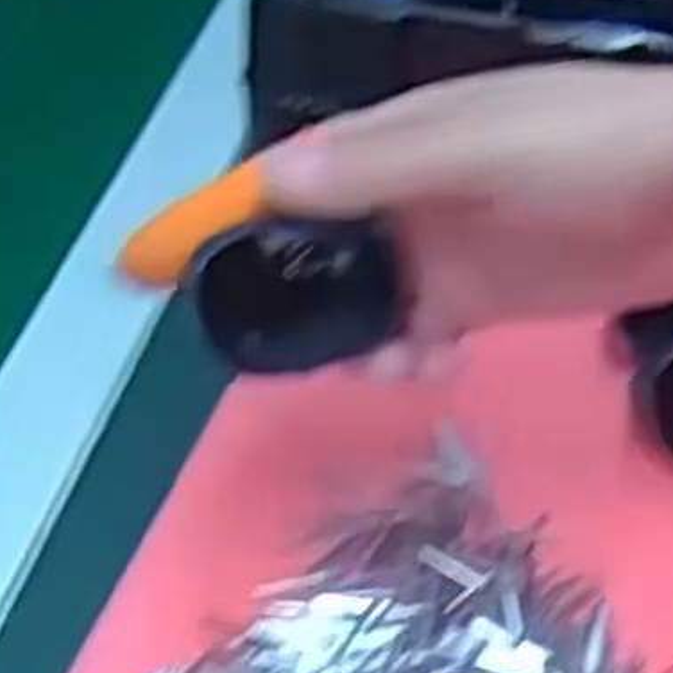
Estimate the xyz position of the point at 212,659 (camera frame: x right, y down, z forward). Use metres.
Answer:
(-0.034, 0.089, 0.359)

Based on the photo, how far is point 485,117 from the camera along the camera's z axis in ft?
1.073

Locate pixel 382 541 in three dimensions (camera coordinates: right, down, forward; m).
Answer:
(0.013, 0.060, 0.389)

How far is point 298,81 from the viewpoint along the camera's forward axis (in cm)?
48.5

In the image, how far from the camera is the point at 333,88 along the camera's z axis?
481 mm

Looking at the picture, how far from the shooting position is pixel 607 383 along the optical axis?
442mm

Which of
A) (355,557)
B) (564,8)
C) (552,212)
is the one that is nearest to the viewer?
(552,212)

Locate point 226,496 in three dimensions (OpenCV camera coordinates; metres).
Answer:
(-0.033, 0.049, 0.400)

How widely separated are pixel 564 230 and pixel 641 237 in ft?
0.067

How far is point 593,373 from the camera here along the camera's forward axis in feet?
1.464

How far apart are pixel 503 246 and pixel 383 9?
0.517 feet

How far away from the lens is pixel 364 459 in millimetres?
414

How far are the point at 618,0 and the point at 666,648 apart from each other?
0.235 meters

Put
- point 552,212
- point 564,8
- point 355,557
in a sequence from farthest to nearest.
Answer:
point 564,8 → point 355,557 → point 552,212

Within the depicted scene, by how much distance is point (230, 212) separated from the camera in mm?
344

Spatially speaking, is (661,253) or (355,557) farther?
(355,557)

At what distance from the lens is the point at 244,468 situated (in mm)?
406

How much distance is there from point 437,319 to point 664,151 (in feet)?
0.264

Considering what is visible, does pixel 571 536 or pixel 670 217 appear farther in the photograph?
pixel 571 536

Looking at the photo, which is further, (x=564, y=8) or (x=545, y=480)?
(x=564, y=8)

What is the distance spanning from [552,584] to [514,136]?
0.133 meters

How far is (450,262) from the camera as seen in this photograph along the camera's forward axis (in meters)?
0.351

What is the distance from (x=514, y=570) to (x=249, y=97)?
0.212 metres
